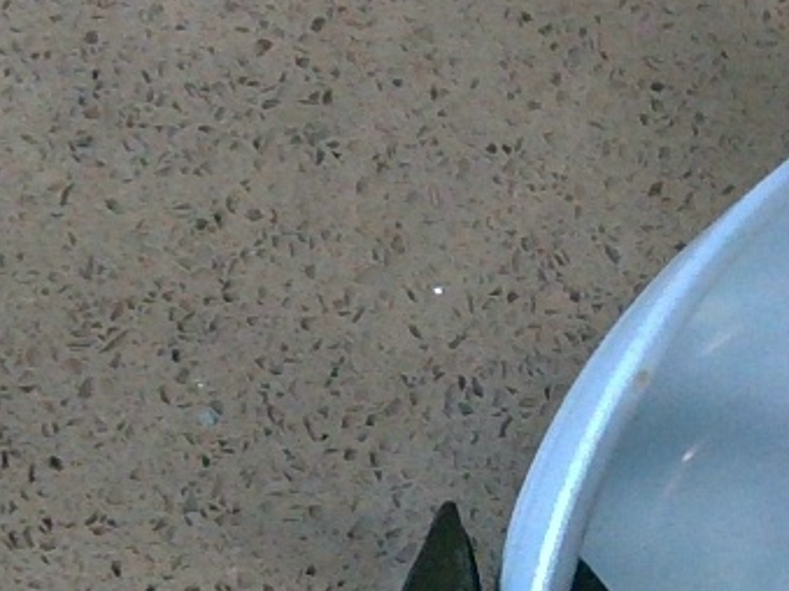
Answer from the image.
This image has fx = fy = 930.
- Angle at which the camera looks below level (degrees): 72 deg
